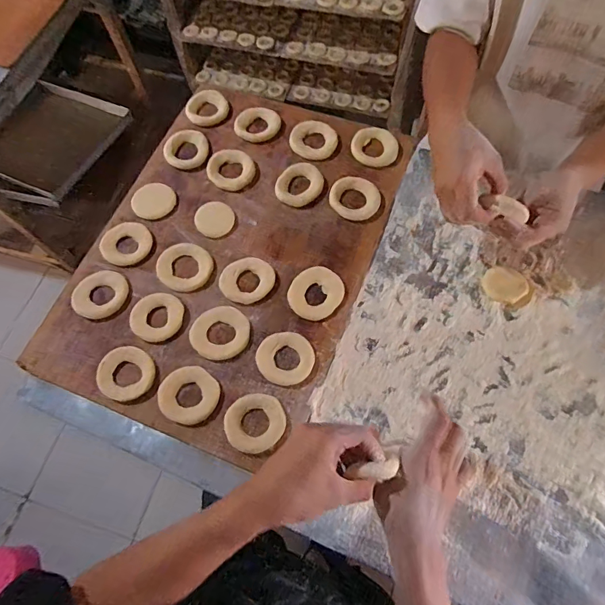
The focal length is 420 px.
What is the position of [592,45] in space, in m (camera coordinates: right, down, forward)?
(0.409, -0.363, 0.590)

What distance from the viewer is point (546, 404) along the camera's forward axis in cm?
55.4

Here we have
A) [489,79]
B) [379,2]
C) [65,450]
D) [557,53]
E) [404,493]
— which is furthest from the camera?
[65,450]

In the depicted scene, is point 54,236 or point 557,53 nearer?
point 557,53

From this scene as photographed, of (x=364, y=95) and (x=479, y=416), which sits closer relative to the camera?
(x=479, y=416)

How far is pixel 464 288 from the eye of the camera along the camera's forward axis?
0.629 meters

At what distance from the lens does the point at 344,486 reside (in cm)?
38.8

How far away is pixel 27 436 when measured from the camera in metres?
1.522

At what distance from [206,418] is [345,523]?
8.79 inches

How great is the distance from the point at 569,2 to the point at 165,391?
76.4 centimetres

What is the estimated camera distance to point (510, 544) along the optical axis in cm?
49.0

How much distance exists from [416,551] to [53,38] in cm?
161.1

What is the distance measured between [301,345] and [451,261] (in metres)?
0.270

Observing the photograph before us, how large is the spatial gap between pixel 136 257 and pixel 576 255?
0.698m

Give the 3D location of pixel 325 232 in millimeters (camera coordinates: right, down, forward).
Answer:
(38, -114, 677)

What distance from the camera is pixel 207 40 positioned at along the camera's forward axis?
67.03 inches

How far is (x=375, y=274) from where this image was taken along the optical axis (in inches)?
25.53

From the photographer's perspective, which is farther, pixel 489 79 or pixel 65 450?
pixel 65 450

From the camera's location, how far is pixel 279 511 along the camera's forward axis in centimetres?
36.9

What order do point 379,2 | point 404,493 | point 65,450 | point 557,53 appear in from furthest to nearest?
point 65,450, point 379,2, point 557,53, point 404,493

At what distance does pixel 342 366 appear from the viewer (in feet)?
1.946

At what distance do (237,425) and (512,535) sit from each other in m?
0.358

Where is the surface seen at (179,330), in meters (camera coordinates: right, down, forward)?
(-0.184, 0.042, 0.627)
